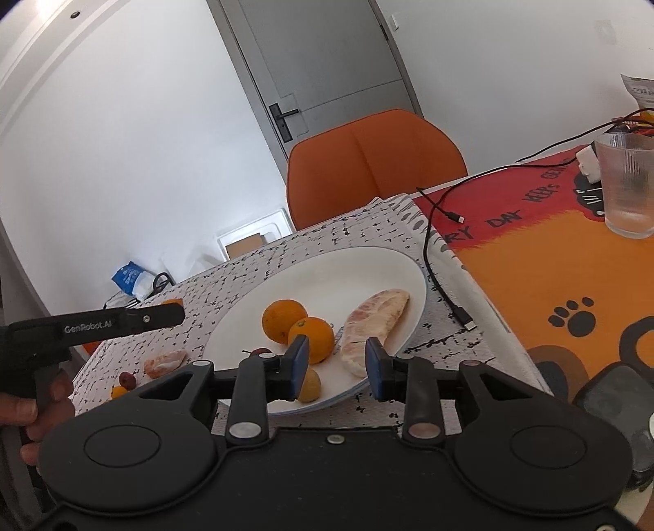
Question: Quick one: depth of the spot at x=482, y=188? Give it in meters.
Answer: 0.42 m

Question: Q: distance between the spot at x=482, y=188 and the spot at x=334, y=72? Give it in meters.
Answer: 1.31 m

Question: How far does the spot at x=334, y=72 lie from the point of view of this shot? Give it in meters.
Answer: 1.34 m

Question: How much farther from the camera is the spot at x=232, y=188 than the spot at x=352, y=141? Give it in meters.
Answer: 0.97 m

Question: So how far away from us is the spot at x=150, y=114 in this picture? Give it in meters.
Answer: 1.39 m

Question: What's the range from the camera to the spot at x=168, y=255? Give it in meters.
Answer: 1.81 m

